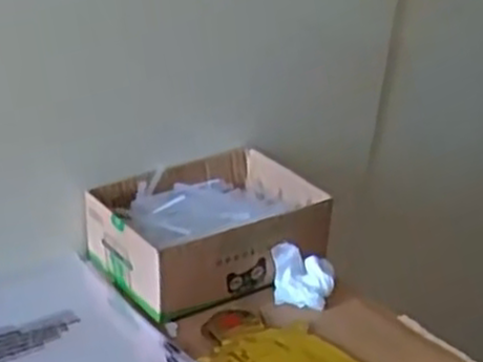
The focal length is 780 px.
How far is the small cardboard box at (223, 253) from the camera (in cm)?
68.9
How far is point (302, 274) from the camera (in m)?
0.640
